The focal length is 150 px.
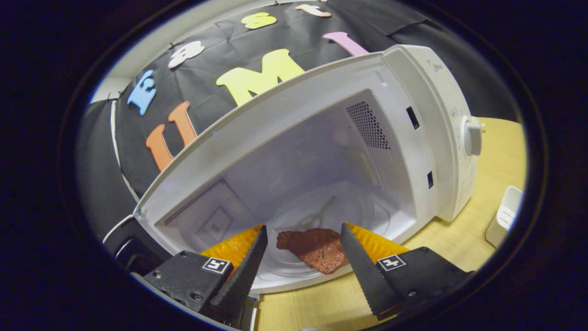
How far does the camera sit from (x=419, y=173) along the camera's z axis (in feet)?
0.386

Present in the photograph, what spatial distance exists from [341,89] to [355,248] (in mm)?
132

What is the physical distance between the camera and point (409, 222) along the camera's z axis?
0.148 m

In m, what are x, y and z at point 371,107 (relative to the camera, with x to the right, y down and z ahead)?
(0.066, -0.057, 0.108)

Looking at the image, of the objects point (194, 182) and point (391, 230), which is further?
point (391, 230)

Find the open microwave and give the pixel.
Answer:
(432,117)

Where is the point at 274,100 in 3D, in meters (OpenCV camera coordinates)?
(-0.012, -0.045, 0.083)

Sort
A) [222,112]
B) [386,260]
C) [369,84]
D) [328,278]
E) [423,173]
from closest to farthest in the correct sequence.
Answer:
[386,260] → [369,84] → [423,173] → [328,278] → [222,112]

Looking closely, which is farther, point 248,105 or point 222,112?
point 222,112

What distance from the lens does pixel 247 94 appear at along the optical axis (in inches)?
20.78

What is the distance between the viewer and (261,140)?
9.0cm

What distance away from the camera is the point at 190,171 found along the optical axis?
3.52 inches

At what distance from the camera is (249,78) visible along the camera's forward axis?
20.37 inches

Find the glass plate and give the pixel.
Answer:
[295,267]

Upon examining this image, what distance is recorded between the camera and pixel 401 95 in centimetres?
9.0

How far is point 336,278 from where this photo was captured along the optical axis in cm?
15.5

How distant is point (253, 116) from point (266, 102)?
0.013 metres

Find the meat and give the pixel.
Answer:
(315,247)

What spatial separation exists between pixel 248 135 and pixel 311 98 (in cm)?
4.7

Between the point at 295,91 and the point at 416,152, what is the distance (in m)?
0.125
